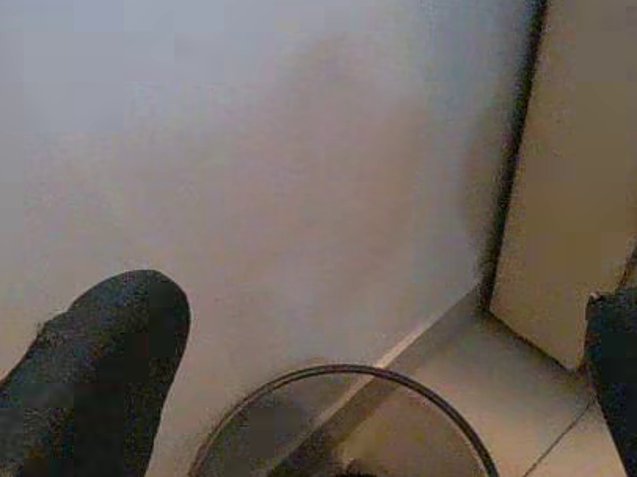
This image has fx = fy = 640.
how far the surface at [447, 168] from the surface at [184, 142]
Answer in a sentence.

The surface at [184, 142] lies at a distance from the surface at [447, 168] of about 28.6 cm.

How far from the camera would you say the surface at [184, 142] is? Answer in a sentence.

The surface at [184, 142] is at a depth of 34.2 cm.

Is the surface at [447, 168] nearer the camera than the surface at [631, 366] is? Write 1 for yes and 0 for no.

0

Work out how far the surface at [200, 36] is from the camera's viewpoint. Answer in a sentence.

The surface at [200, 36] sits 31.2 cm from the camera.

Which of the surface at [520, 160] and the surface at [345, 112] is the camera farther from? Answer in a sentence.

Of the surface at [520, 160] and the surface at [345, 112], the one farther from the camera is the surface at [520, 160].

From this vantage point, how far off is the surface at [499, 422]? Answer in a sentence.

The z-distance from the camera to the surface at [499, 422] is 75.1 cm.

